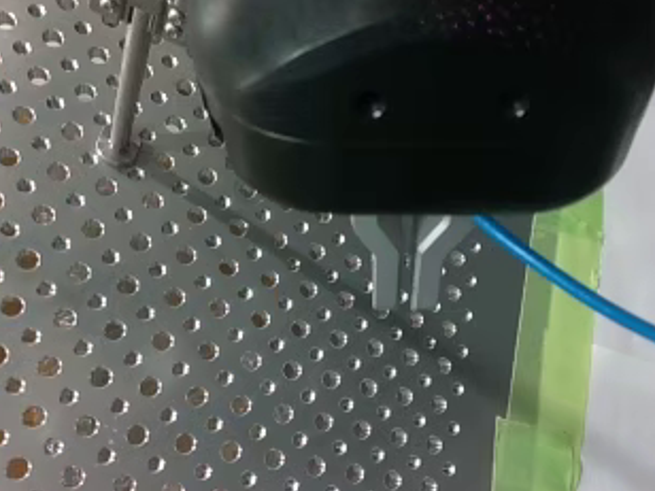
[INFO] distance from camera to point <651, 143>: 42.8 centimetres
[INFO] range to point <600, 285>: 38.2 centimetres
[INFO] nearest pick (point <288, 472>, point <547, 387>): point <288, 472>
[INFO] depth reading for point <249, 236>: 31.0 centimetres
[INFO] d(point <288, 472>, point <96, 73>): 20.1 centimetres
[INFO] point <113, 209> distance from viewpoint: 29.1 centimetres
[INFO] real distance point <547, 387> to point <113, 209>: 24.3 centimetres
